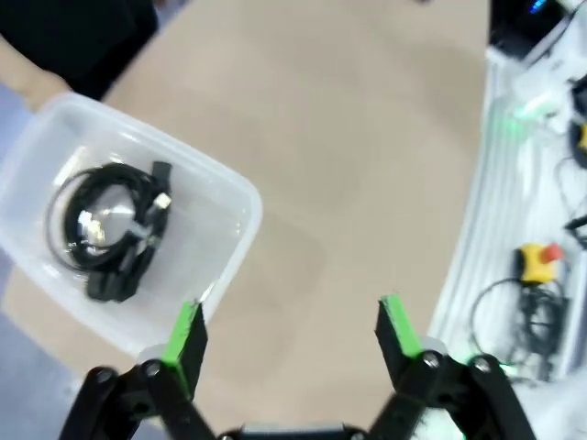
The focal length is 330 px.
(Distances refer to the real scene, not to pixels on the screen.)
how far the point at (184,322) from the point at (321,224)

Between the point at (184,322) and the point at (321,224), the distance is 336 mm.

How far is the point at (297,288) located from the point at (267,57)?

Going straight from the point at (297,288) to the point at (267,57) covers 375 mm.

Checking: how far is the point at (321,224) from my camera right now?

In this image, the depth of the point at (321,224) is roughly 446 mm.

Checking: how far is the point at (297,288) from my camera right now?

In this image, the depth of the point at (297,288) is roughly 421 mm.

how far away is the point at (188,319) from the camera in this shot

The point at (188,319) lies at roughly 123 mm from the camera.

